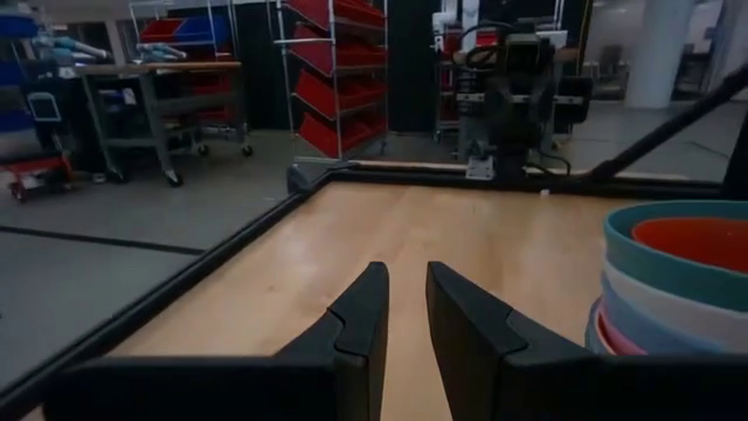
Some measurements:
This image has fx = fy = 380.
my fingertips and the white bowl located at (718, 325): how far apart?
Answer:
146 millimeters.
What's the planar correction from the current tool axis to the teal bowl located at (713, 285)?
Answer:
Right by 133 millimeters, down by 28 millimeters.
